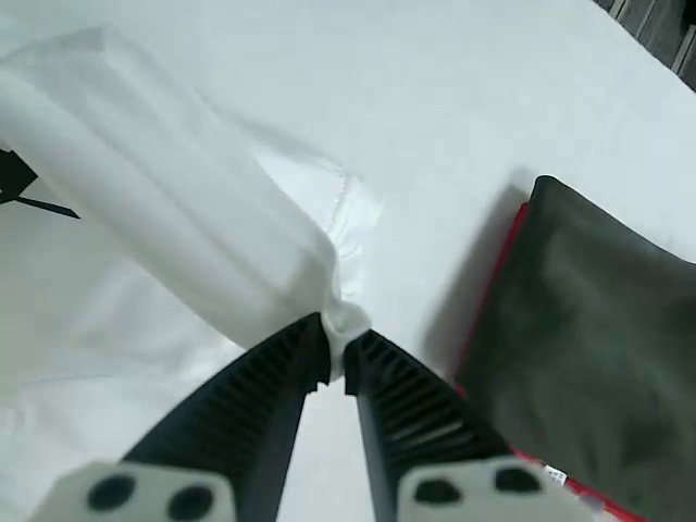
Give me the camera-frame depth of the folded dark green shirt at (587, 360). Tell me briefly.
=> 253 mm, roughly.
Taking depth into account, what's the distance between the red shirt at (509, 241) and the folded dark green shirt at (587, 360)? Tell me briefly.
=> 78 mm
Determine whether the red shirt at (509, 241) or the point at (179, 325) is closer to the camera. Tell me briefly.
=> The point at (179, 325).
